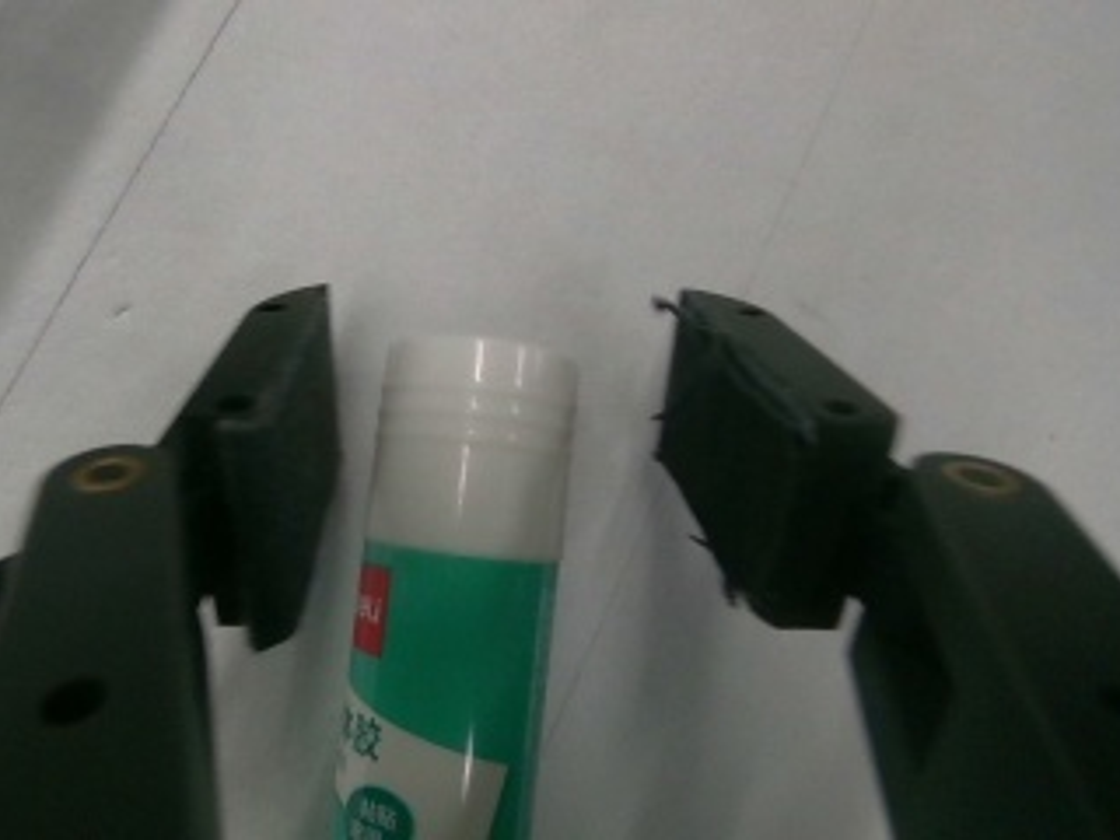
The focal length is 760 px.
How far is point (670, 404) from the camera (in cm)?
10.1
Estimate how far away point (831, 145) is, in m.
0.124
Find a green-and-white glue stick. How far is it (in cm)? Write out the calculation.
Position in the image: (439, 750)
Edge pixels: (361, 583), (552, 604)
Apparent size = √((552 − 361)² + (604 − 583)²) = 192 px
Real size ≈ 2.3 cm
Distance = focal length × real size ÷ apparent size = 760 × 2.3 ÷ 192 = 9.1 cm
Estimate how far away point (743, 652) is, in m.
0.114
